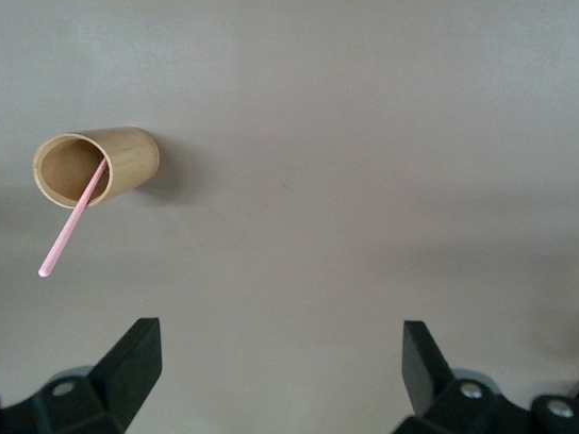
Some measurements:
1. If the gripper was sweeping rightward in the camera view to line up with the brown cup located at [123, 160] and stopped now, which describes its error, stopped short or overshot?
overshot
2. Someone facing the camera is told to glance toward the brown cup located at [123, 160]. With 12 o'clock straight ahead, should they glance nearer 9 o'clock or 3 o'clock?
3 o'clock
